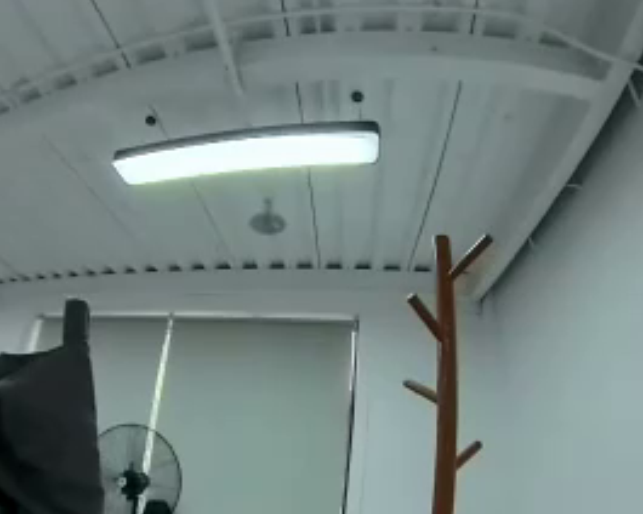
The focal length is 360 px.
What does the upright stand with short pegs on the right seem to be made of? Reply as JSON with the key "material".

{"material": "wood"}

Depth check: is point column 260, row 292 in front of point column 544, row 420 from the camera's point of view?

No.

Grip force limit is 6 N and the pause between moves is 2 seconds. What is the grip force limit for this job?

The grip force limit is 6 N.

In terms of distance from the camera, by what margin does the rack at pixel column 445, row 432 exceed the black cloth at pixel column 30, row 447?

About 0.4 m.

Check: point column 314, row 355 nearer than 7.3 m to camera?

Yes.

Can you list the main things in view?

There is a lit ceiling light, a peg coat stand, a fan, a pale window blind and a dark object at the left edge.

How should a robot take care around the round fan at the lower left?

Keep the gripper clear of its blades.

